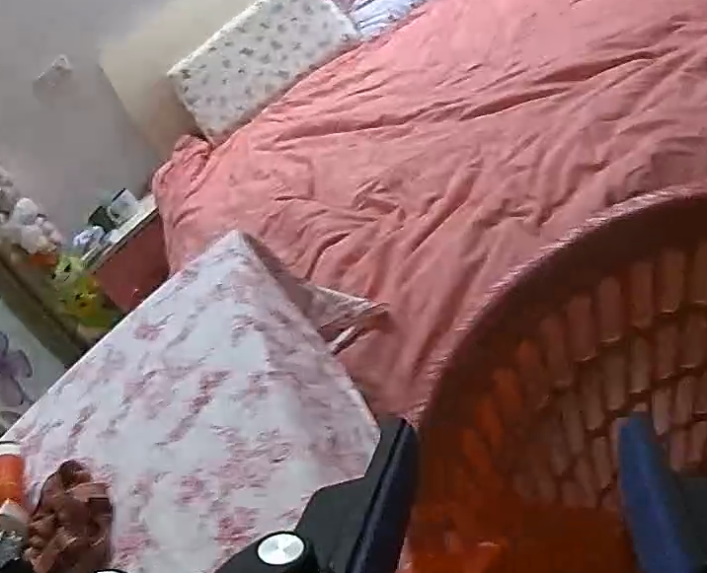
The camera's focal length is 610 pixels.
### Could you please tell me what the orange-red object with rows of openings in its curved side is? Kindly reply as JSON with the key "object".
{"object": "basket"}

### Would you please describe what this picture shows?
A gripper is held over an orange-red basket in a bedroom, with a pink-covered bed, a patterned pillow and a surface draped in floral cloth nearby.

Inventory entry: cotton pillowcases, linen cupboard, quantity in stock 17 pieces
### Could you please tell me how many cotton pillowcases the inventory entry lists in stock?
17 pieces

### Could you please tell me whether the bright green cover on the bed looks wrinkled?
The cover on the bed does look wrinkled, but it is pink rather than bright green.

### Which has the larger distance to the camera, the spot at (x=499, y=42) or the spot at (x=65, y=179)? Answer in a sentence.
From the camera's viewpoint, the farther of the spot at (x=499, y=42) and the spot at (x=65, y=179) is the spot at (x=65, y=179).

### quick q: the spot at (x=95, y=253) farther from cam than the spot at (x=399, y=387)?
yes

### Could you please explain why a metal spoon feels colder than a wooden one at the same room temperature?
Metal conducts heat away from your hand faster than wood does, so it feels colder.

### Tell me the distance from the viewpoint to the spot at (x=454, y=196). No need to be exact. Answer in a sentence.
In camera coordinates, the spot at (x=454, y=196) has a depth of 35 in.

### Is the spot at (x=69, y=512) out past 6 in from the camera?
yes

